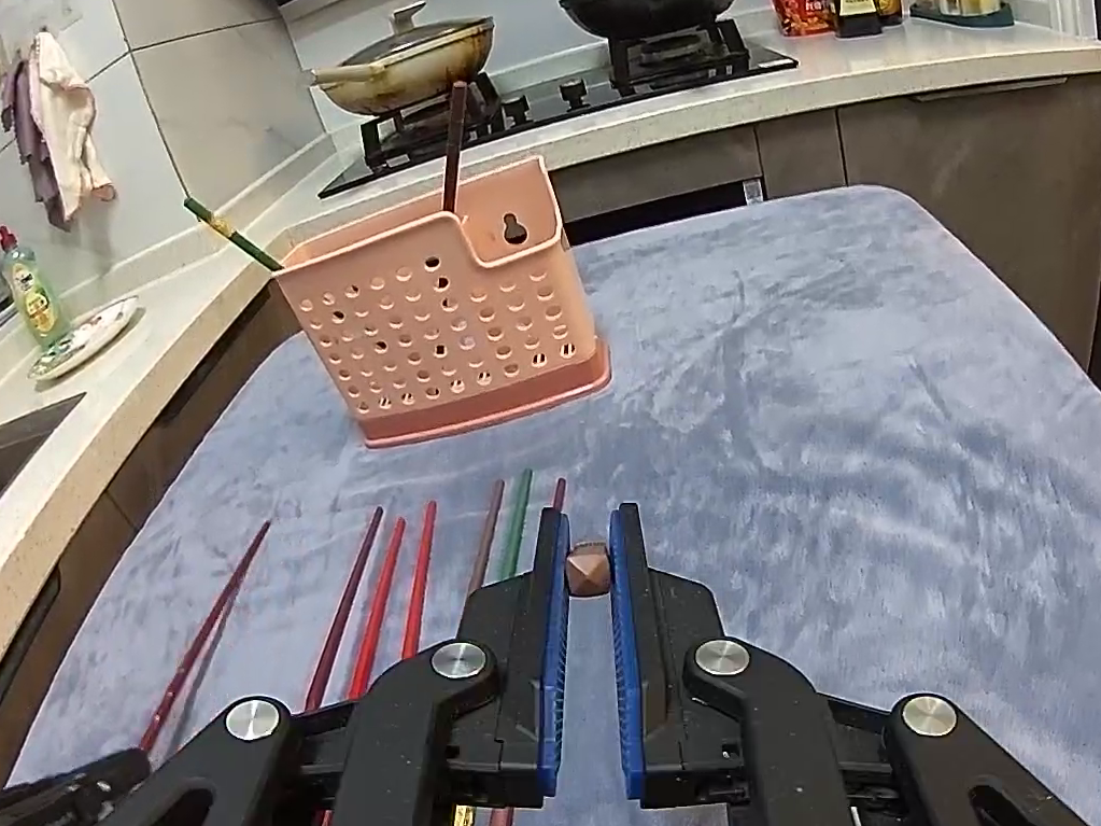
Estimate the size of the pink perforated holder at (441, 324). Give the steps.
Real size: about 15.7 cm
Edges: (403, 204), (480, 427)
Apparent size = sqrt((480 - 403)^2 + (427 - 204)^2) = 236 px
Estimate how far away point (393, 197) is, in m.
0.851
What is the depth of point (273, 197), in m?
1.072
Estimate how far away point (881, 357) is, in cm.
36.8
